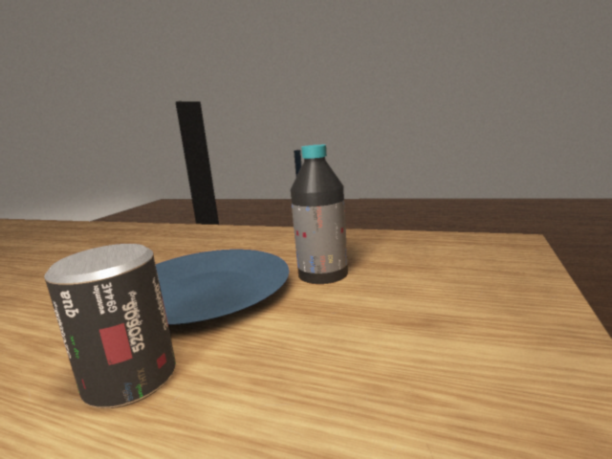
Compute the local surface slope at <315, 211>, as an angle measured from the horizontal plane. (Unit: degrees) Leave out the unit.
90
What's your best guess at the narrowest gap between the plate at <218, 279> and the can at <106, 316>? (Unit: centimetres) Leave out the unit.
1.8
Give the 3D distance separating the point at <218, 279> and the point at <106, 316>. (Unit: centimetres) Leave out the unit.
24.2
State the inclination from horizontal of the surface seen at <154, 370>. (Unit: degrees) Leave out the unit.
90
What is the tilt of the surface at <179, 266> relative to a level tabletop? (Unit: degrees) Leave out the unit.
22
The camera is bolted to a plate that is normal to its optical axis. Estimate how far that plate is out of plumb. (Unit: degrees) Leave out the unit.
16
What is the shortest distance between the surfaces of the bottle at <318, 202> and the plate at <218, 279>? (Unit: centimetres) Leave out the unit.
1.3
